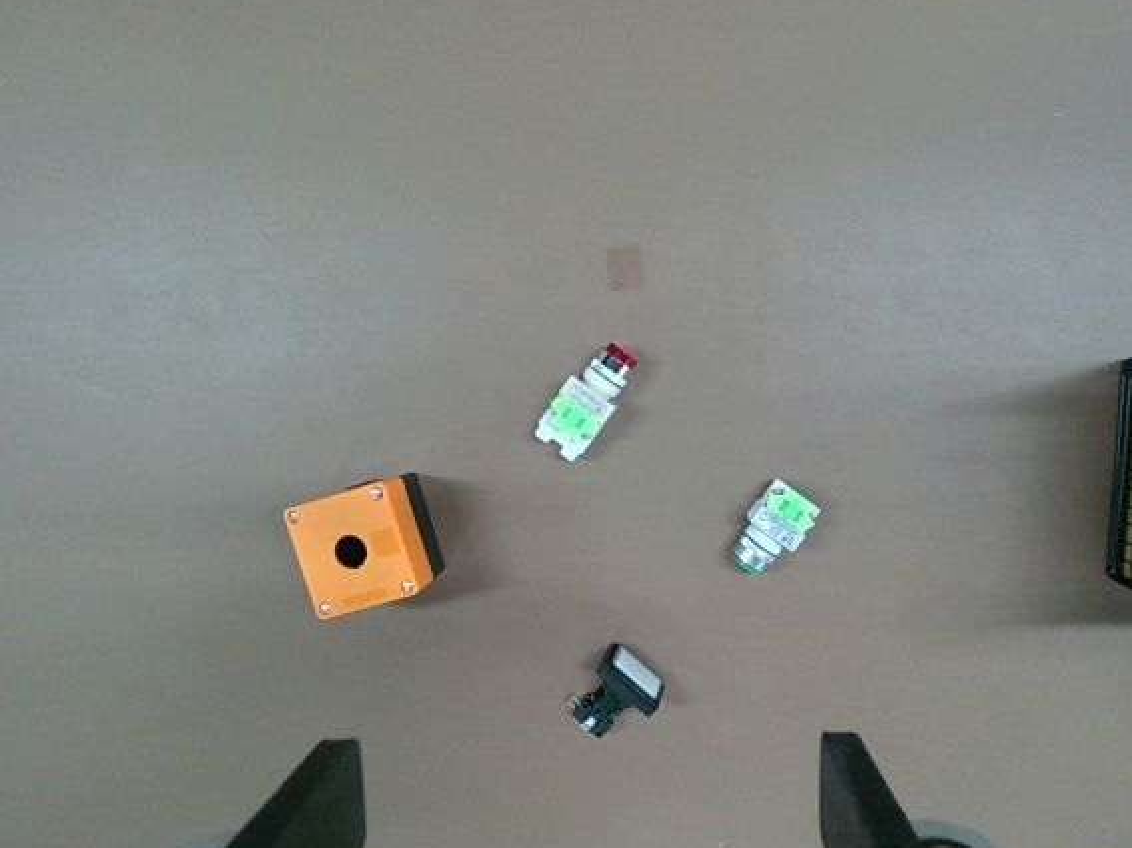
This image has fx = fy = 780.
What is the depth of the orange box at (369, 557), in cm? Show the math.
Physical size ≈ 7.5 cm
Opposite edges: (348, 488), (383, 601)
Size in pixels = √((383 - 348)² + (601 - 488)²) = 118 px
Distance from the camera = focal length · physical size / size in pixels = 780 · 7.5 / 118 = 49.6 cm
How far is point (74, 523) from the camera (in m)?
0.57
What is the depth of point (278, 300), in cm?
54.5
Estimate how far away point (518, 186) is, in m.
0.53
